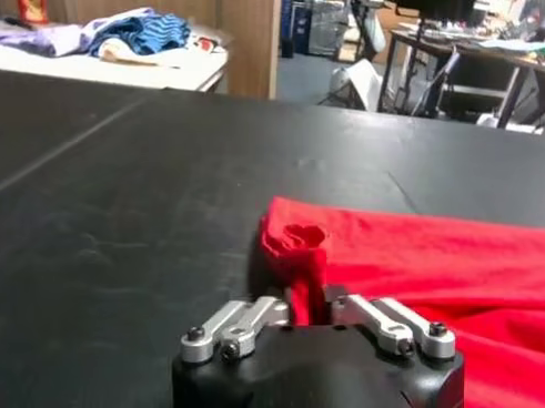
Operator: Roughly how far is point column 174, row 133 from point column 170, row 388 in the actual scene? In centimetres, please. A rough figure will do.
Robot: ~32 centimetres.
Operator: Check the photo: how much farther is point column 436, row 97 than point column 30, row 318? In centimetres, please. A rough figure will do.
Robot: ~188 centimetres.
Operator: Tell me the distance between the camera and the red T-shirt located at column 490, row 277. In centimetres, please. A rough figure will do.
Robot: ~23 centimetres.
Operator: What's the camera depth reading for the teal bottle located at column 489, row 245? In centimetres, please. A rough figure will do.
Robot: I can't find the teal bottle in this picture.
